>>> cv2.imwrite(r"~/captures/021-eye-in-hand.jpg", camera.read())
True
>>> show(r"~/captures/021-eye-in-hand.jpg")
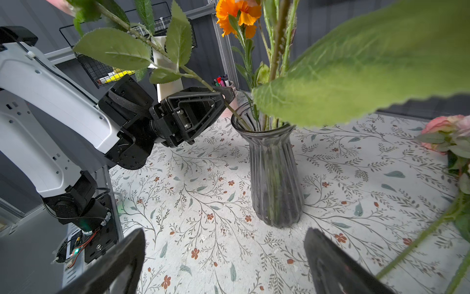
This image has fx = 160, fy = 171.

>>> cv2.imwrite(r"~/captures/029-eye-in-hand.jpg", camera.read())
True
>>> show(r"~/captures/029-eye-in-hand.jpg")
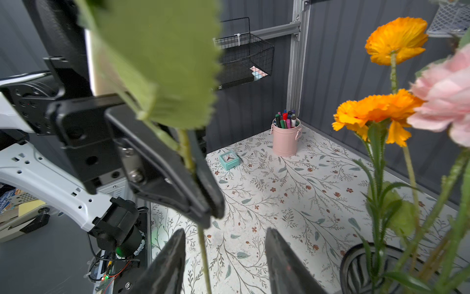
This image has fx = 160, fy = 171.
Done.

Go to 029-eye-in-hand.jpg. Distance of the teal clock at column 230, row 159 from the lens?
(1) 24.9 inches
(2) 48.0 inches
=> 1
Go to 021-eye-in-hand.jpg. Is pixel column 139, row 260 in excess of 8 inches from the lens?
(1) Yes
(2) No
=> 2
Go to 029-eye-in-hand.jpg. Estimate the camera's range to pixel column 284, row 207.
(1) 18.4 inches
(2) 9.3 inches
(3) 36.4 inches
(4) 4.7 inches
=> 1
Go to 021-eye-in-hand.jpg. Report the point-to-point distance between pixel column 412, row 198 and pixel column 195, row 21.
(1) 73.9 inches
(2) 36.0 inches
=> 2
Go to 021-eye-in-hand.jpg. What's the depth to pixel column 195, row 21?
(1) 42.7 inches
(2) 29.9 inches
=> 2
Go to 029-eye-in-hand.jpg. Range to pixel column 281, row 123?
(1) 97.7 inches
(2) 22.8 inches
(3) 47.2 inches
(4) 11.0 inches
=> 2
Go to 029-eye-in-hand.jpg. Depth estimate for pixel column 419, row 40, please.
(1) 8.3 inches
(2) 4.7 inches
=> 1
